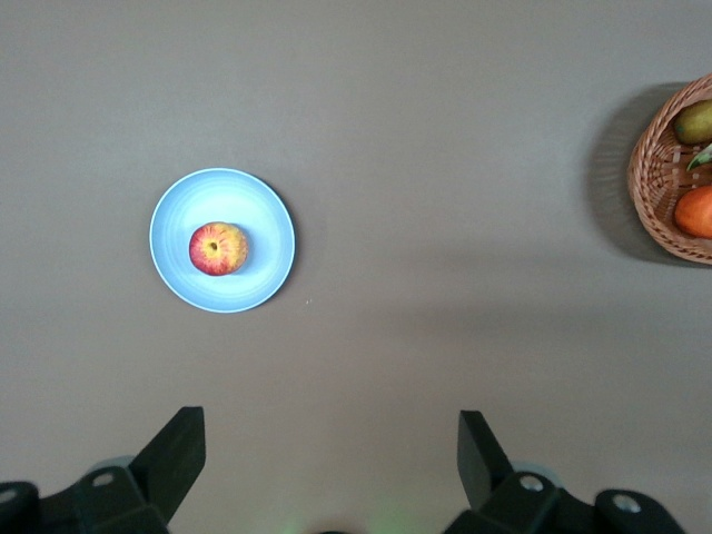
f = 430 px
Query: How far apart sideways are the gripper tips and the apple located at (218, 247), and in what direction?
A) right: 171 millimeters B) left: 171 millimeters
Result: B
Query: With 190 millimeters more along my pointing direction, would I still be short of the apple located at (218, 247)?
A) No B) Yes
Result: B
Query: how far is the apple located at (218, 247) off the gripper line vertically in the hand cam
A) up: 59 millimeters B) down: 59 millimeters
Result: A
